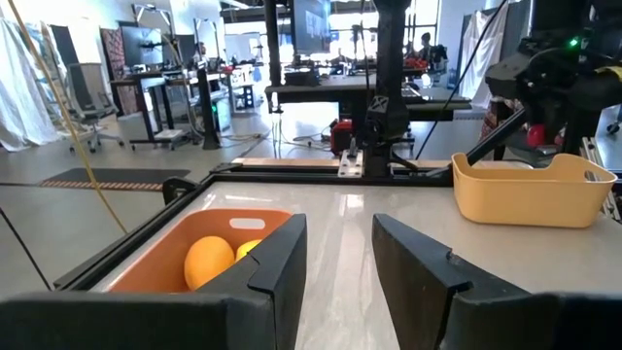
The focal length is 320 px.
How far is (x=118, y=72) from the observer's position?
15.430 ft

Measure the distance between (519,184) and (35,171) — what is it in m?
4.937

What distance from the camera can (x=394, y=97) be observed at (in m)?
0.602

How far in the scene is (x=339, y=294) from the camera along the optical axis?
375 mm

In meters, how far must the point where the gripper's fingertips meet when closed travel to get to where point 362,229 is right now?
0.410

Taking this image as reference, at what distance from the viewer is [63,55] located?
182.74 inches

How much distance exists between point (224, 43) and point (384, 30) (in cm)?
484.3

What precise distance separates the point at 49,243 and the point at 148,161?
1786 mm

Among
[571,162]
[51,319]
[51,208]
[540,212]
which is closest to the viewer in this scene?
[51,319]

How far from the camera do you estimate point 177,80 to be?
14.307 ft

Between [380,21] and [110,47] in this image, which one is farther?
[110,47]

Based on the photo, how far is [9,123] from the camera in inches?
177.16

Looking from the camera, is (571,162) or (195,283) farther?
(571,162)

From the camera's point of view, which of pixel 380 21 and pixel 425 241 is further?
pixel 380 21

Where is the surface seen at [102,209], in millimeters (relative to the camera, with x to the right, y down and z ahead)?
(-1826, 272, 2700)

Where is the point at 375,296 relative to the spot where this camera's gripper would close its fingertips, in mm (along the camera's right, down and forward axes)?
(63, 120, 259)

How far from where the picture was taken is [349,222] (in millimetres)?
534

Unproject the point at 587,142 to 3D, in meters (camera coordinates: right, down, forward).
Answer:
(0.493, -0.064, 0.561)

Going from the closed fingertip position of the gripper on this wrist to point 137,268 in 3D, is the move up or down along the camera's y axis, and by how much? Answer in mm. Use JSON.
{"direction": "down", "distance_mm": 71}

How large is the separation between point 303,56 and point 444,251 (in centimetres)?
145.4

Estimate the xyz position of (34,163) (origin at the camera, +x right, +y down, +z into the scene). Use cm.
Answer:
(-364.9, -18.7, 406.9)

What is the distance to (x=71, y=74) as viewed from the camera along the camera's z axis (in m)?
4.503

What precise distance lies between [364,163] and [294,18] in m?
0.742

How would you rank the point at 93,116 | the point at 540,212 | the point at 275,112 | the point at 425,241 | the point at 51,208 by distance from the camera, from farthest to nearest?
the point at 93,116
the point at 51,208
the point at 275,112
the point at 540,212
the point at 425,241

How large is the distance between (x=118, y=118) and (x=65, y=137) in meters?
1.059

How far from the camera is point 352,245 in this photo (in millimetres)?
468

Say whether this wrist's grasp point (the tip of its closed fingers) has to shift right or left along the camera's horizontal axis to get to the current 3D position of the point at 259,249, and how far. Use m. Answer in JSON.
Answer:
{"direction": "left", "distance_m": 0.023}
